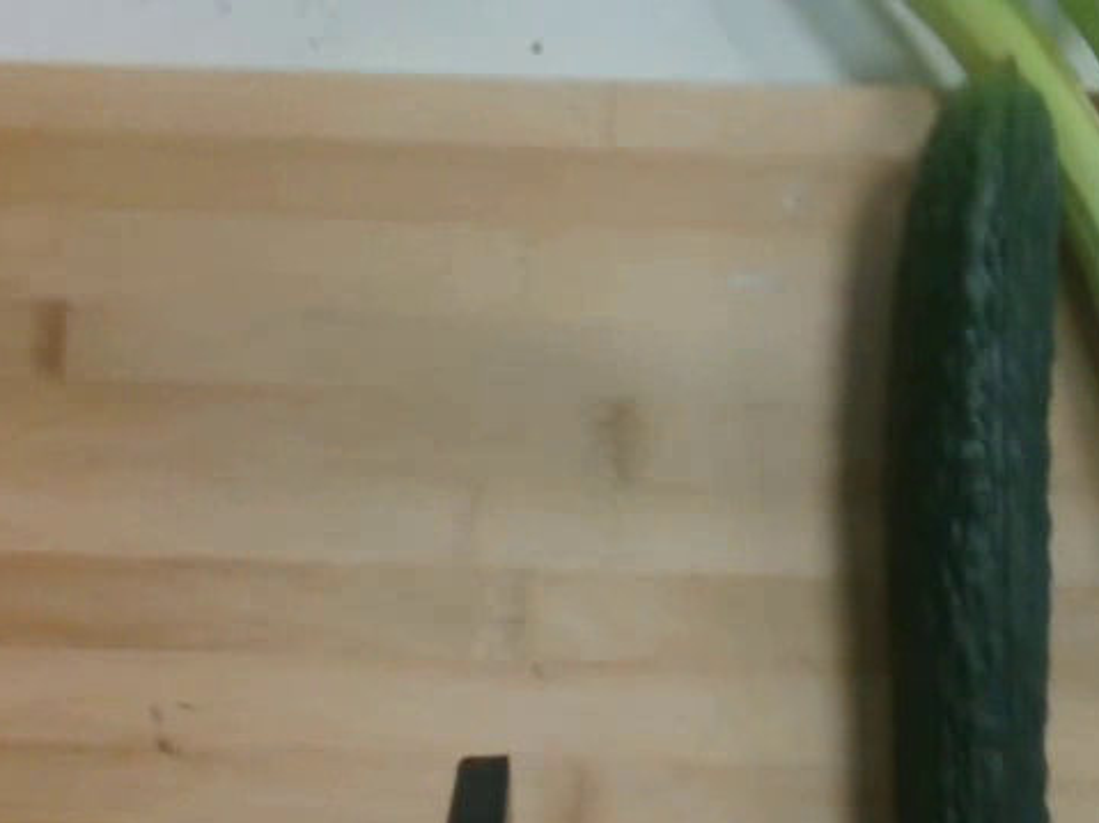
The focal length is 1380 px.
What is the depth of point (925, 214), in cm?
34.2
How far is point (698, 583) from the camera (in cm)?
35.4
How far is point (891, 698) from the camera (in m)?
0.348
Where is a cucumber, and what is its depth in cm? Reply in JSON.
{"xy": [980, 246], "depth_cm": 32.9}
